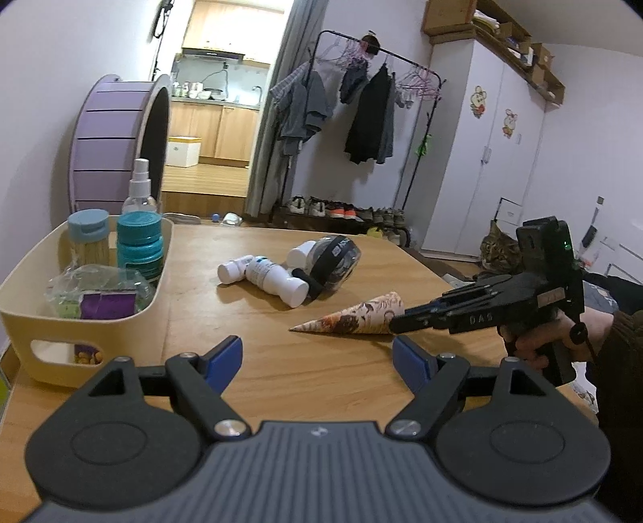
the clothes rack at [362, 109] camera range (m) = 1.73
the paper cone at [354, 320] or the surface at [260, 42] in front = paper cone at [354, 320]
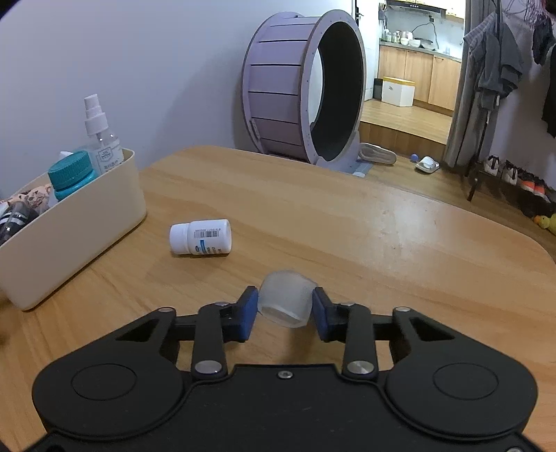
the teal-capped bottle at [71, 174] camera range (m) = 0.16
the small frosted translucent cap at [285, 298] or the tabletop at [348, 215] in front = small frosted translucent cap
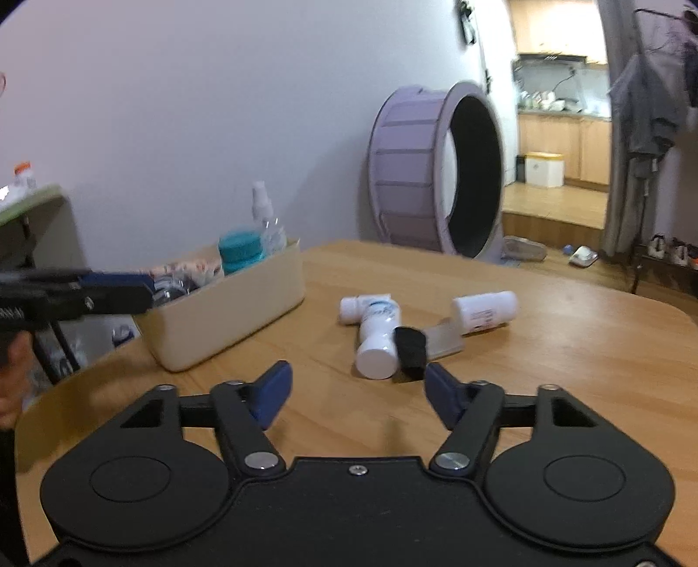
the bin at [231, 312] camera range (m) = 0.29
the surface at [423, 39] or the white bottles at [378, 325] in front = white bottles at [378, 325]
